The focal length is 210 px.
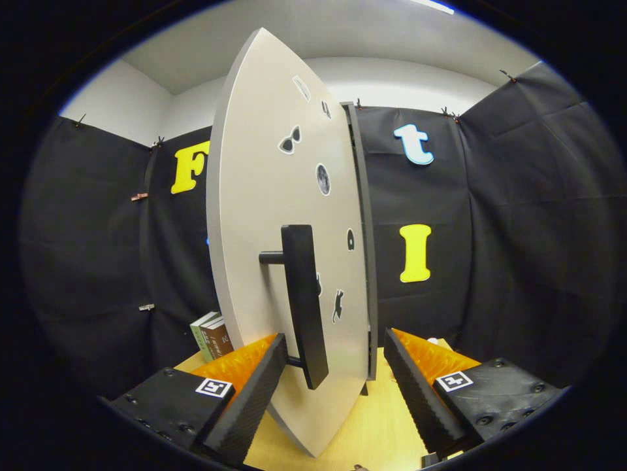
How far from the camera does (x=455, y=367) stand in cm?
7.2

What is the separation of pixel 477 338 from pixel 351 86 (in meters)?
1.83

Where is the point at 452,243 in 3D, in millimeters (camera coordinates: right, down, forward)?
(695, 41, 911)

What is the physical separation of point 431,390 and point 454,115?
56.75 inches

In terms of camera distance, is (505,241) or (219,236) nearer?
(219,236)

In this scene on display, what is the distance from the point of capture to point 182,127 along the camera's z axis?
104.9 cm

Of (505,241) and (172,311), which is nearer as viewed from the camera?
(505,241)

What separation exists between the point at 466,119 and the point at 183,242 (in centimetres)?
172.6

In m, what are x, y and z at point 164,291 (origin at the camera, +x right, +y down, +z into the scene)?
(-0.872, 0.351, 0.977)

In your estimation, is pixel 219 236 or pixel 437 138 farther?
pixel 437 138

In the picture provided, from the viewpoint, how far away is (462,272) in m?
0.90

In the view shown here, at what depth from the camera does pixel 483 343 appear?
0.71 meters

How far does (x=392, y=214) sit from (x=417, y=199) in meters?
0.16

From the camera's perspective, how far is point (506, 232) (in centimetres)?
67.4

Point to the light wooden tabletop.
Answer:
(372, 424)

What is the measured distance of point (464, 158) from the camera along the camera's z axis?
881 millimetres

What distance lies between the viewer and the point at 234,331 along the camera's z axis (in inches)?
5.00

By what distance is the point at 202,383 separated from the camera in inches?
2.56

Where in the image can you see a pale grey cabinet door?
(274, 216)
